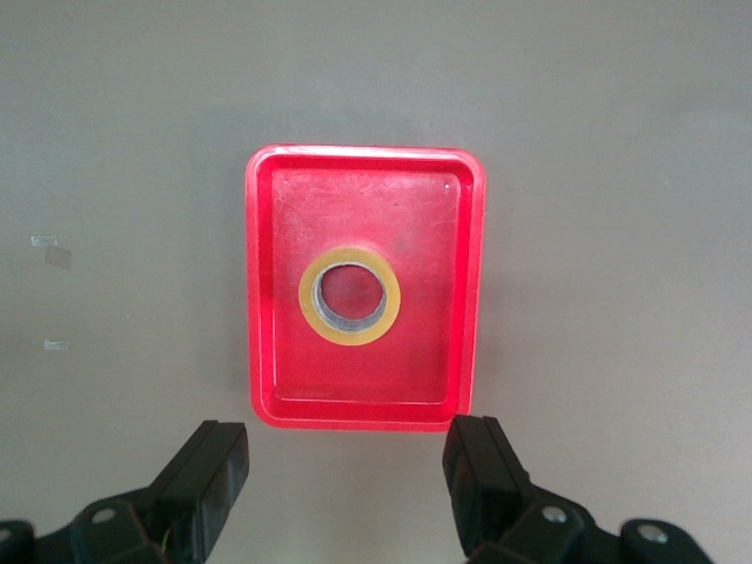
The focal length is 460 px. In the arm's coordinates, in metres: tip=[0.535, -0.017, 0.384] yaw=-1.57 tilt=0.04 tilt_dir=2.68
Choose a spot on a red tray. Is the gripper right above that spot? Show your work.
Red tray: pixel (367, 234)
Spot straight below the gripper: (372, 284)
Offset right in the image ≈ -0.006 m
Offset up in the image ≈ 0.060 m
Image right, in the arm's axes = (cos(yaw), sin(yaw)) = (cos(-1.57), sin(-1.57)) = (0.001, -1.000)
Image up, in the arm's axes = (-sin(yaw), cos(yaw)) = (1.000, 0.001)
Move = offset right * image right + offset up * image up = -0.006 * (0.001, -1.000) + 0.060 * (1.000, 0.001) = (0.060, 0.006) m
New position = tip + move = (0.535, -0.017) + (0.060, 0.006) = (0.595, -0.011) m
Distance to move = sqrt(0.060^2 + 0.006^2) = 0.060 m
Lined up (within 0.02 m)? 0.060 >= 0.02, so no
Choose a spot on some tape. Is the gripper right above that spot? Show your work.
Tape: pixel (341, 329)
Spot straight below the gripper: (372, 284)
Offset right in the image ≈ -0.035 m
Offset up in the image ≈ -0.046 m
Image right, in the arm's axes = (cos(yaw), sin(yaw)) = (cos(-1.57), sin(-1.57)) = (0.001, -1.000)
Image up, in the arm's axes = (-sin(yaw), cos(yaw)) = (1.000, 0.001)
Move = offset right * image right + offset up * image up = -0.035 * (0.001, -1.000) + (-0.046) * (1.000, 0.001) = (-0.046, 0.035) m
New position = tip + move = (0.535, -0.017) + (-0.046, 0.035) = (0.489, 0.018) m
Distance to move = sqrt((-0.046)^2 + 0.035^2) = 0.058 m
Lined up (within 0.02 m)? 0.058 >= 0.02, so no
